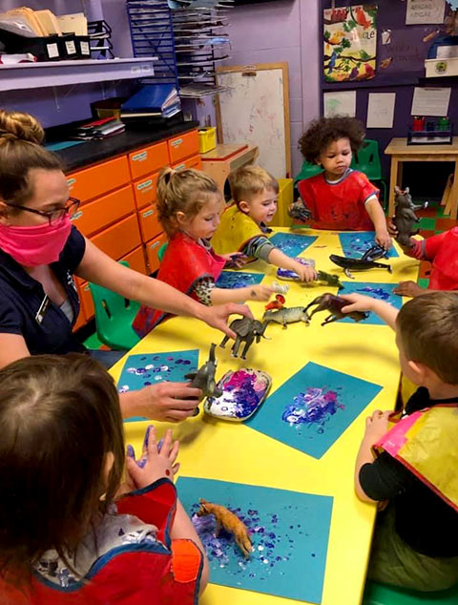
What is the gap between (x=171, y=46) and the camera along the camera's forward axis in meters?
3.82

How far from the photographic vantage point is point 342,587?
0.73 meters

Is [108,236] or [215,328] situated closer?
[215,328]

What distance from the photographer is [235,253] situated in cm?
200

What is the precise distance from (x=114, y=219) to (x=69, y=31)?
1.17m

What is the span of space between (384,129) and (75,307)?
12.9ft

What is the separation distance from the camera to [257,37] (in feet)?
14.7

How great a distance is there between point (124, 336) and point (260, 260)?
1.99 ft

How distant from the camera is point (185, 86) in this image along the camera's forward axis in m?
4.09

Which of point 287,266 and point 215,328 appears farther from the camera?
point 287,266

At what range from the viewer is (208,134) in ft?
13.2

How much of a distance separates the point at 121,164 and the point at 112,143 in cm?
17

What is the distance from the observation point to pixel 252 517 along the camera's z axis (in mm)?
853

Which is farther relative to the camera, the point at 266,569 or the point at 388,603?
the point at 388,603

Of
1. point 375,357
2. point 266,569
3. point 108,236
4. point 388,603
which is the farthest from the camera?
point 108,236

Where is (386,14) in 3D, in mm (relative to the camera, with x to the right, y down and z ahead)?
(1290, -2350, 4109)

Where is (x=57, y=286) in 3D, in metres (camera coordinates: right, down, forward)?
(-0.48, -0.04, 1.42)

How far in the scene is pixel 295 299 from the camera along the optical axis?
64.2 inches

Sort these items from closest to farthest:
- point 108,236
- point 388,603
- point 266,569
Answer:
point 266,569, point 388,603, point 108,236

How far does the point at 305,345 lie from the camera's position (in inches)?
53.6

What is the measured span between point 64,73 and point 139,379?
233 cm

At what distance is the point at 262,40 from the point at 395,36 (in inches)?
44.4

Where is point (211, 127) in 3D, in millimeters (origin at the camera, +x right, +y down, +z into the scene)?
(-153, -1513, 4348)
